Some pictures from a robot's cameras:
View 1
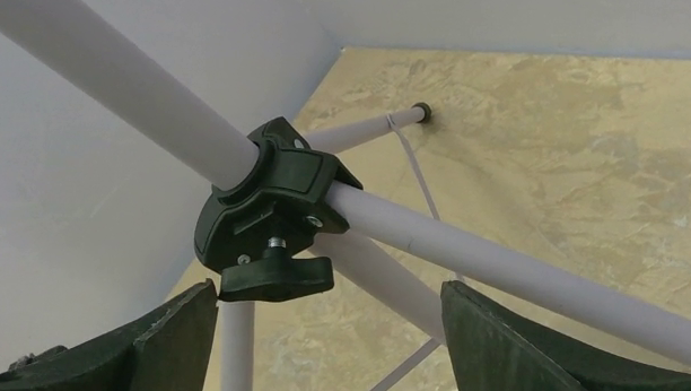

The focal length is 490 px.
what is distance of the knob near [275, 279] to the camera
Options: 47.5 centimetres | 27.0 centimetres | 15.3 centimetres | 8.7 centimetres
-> 15.3 centimetres
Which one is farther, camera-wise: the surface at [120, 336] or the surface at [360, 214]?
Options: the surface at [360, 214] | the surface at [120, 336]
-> the surface at [360, 214]
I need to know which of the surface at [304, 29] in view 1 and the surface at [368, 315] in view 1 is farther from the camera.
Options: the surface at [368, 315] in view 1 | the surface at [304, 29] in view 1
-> the surface at [304, 29] in view 1
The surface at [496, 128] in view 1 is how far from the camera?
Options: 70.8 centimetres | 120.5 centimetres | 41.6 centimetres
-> 41.6 centimetres
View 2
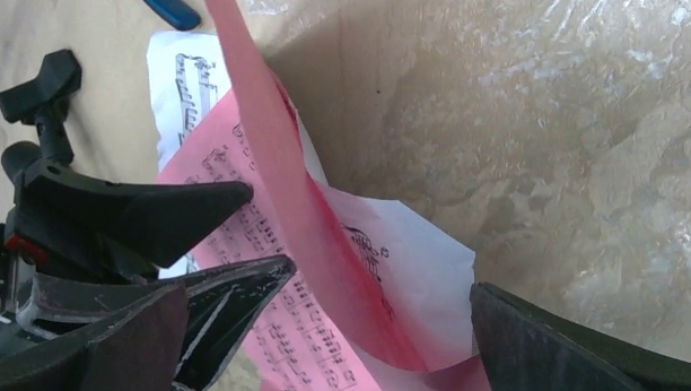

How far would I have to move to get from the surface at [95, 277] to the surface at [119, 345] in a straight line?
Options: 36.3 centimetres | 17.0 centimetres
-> 17.0 centimetres
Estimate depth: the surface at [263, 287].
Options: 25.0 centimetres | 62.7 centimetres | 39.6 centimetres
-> 25.0 centimetres
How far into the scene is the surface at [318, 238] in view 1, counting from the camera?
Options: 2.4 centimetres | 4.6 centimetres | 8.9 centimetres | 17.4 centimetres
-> 17.4 centimetres
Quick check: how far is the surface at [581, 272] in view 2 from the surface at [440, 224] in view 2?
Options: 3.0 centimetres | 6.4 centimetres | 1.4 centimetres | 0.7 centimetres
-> 6.4 centimetres
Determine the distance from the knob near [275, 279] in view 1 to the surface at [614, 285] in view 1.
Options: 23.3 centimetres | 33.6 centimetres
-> 23.3 centimetres
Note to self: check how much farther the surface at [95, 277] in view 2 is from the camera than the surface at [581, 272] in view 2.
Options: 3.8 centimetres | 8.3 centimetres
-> 3.8 centimetres
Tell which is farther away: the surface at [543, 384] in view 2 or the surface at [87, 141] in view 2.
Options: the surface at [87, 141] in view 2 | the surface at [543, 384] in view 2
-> the surface at [87, 141] in view 2
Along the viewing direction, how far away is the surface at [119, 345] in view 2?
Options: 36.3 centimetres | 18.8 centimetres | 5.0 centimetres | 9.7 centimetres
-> 9.7 centimetres
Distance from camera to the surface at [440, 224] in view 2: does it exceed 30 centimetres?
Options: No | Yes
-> No
